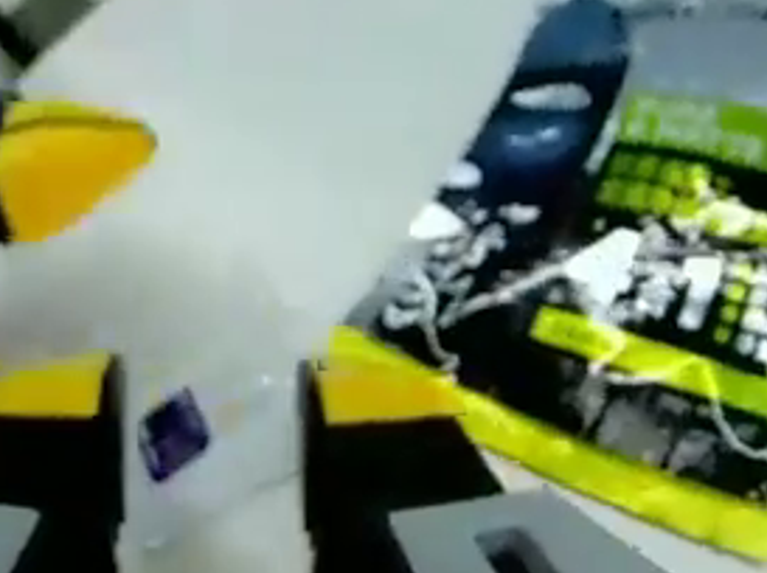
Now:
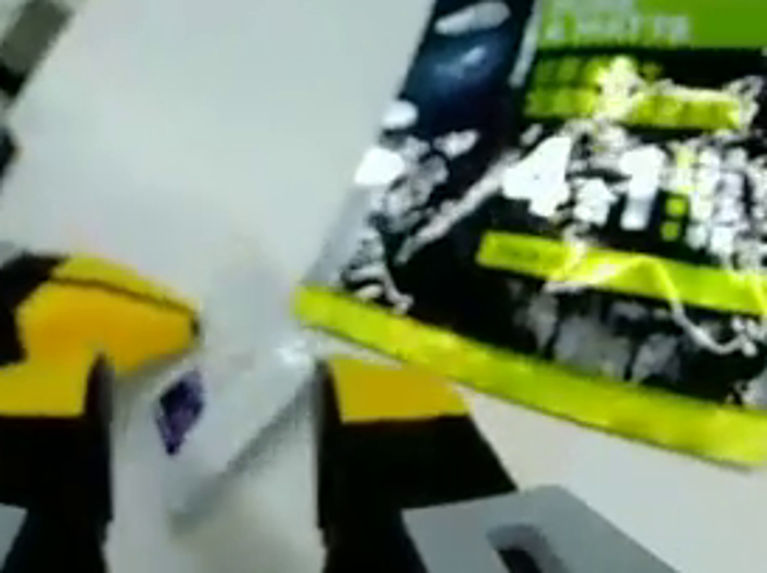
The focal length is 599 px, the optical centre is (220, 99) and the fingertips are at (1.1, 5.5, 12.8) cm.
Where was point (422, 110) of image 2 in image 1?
[487, 176]
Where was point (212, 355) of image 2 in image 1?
[220, 379]
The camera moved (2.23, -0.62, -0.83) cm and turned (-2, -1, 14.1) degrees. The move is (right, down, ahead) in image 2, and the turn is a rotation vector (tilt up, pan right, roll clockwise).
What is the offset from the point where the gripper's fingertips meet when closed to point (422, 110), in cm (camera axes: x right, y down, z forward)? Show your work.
Match in image 1: (487, 176)
Lens distortion: too large to triangulate
Depth: about 15.5 cm
Right of the camera: about 5.5 cm
Down from the camera: about 0.3 cm
From the fingertips = (right, down, depth) - fingertips = (5.5, 0.3, 15.5) - (1.1, 5.5, 12.8) = (4.4, -5.2, 2.7) cm
Would the fingertips close on that exact spot? no
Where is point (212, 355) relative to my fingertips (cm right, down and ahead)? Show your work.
Match in image 1: (220, 379)
Lens distortion: noticeable, but triangulation still works here
Without the rotation = (220, 379) rotated by (2, 1, -14.1) degrees = (295, 345)
Parallax in x = 295 - 212 = 83 px
Pixels from centre = 295 - 220 = 75 px
Depth = (focal length * move right - pixels from centre * move ahead) / parallax = (599 * 2.23 - 75 * (-0.83)) / 83 = (1335.77 - (-62.25)) / 83 = 1398.02 / 83 = 16.8 cm
Right of the camera: about -0.2 cm
Down from the camera: about 7.7 cm
From the fingertips = (right, down, depth) - fingertips = (-0.2, 7.7, 16.8) - (1.1, 5.5, 12.8) = (-1.3, 2.2, 4.0) cm
Would the fingertips close on that exact spot? no
